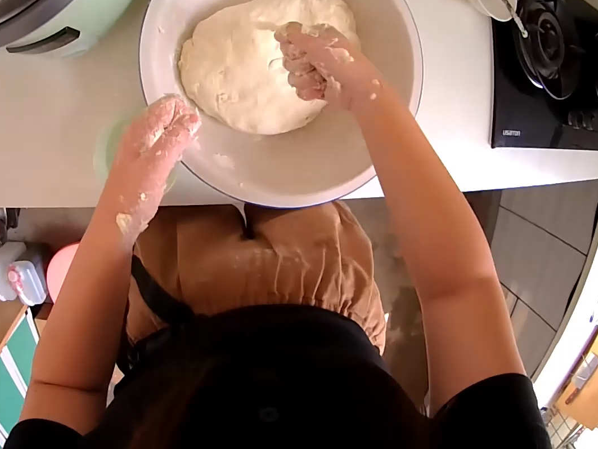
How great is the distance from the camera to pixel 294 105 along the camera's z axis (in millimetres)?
452

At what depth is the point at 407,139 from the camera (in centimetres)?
29.2

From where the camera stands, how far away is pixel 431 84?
1.644 ft

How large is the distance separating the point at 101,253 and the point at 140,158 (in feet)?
0.286

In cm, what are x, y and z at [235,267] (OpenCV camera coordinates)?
(-7.0, 4.9, 38.7)

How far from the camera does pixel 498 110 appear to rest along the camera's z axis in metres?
0.570

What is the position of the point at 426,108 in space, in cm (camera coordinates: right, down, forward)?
(21.5, -17.5, 51.3)

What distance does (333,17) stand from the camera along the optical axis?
39.5 centimetres

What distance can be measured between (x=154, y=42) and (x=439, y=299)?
39.9 centimetres

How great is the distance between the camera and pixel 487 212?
1.427m

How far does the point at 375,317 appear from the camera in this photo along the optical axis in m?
0.424

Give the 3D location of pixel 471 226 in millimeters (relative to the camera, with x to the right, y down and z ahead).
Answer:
(161, 7, 293)

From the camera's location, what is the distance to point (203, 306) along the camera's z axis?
1.182 feet

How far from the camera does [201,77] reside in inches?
15.26
